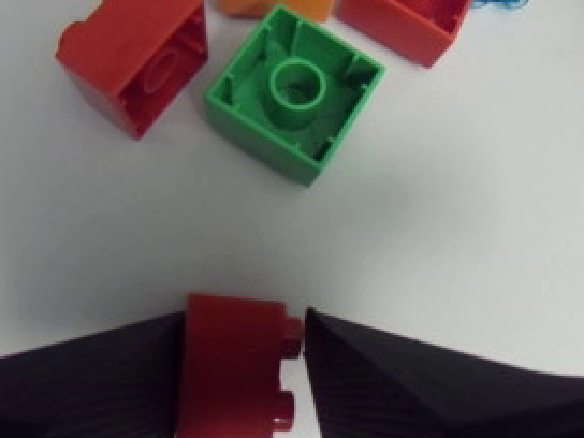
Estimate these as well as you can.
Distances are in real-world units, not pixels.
The estimated distance from the point at (576, 237) to the point at (80, 226) is 148 millimeters.
Between the point at (222, 351) and the point at (565, 348), the object deeper in the scene is the point at (565, 348).
Taking the point at (181, 5) as the reference, the point at (80, 226) is farther away by 20 millimeters.
The camera sees the point at (576, 237) at a depth of 138 millimeters.
